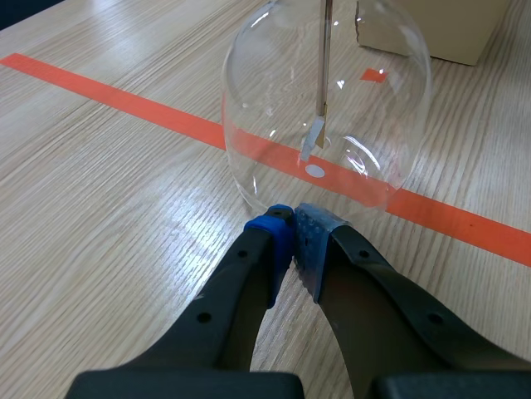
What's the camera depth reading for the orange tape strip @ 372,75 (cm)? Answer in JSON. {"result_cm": 25.4}
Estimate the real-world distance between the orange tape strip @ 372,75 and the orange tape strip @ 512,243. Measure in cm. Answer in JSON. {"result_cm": 15.8}
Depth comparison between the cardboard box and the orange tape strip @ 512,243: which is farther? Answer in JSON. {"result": "cardboard box"}
